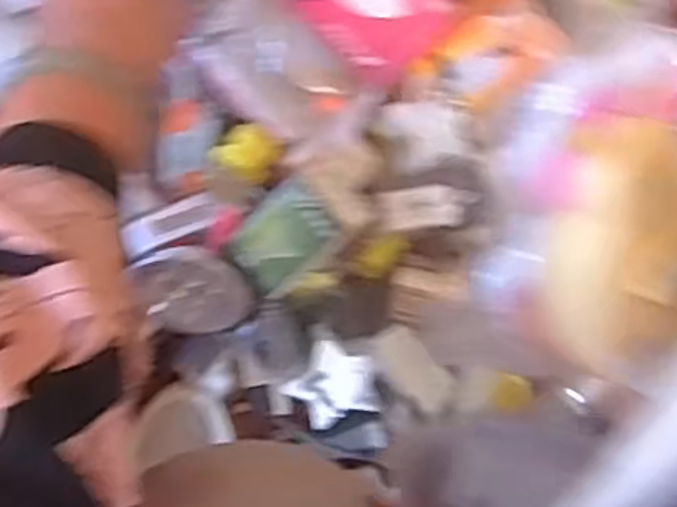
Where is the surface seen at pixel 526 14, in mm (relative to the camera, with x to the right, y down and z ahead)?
(136, -172, 685)

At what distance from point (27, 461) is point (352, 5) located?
1.419ft

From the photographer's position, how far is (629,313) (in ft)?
0.787

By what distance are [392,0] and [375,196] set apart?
0.139 meters

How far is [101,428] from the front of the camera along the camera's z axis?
13.05 inches

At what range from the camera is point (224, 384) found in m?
0.736

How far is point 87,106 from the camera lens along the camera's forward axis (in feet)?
1.444

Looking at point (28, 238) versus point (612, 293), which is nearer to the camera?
point (612, 293)

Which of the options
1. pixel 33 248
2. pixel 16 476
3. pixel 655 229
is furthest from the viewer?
pixel 33 248

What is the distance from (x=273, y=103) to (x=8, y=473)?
1.306ft

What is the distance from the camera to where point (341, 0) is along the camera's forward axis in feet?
2.154

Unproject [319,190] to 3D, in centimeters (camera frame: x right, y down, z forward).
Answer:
(-1.2, -4.2, 62.9)

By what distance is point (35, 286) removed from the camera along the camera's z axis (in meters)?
0.346

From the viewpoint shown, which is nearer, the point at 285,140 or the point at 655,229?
the point at 655,229

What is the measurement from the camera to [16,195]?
369 mm

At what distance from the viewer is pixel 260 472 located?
36.6 cm

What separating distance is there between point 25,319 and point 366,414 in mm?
427

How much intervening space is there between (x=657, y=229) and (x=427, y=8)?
18.43 inches

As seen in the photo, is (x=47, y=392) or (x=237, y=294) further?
(x=237, y=294)

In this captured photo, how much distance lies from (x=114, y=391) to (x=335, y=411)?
38.2 centimetres

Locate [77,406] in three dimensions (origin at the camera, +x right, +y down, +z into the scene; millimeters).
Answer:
(-94, 55, 338)

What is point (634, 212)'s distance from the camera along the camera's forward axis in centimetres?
23.8

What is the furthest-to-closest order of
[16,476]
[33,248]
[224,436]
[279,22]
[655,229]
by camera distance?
[224,436] → [279,22] → [33,248] → [16,476] → [655,229]
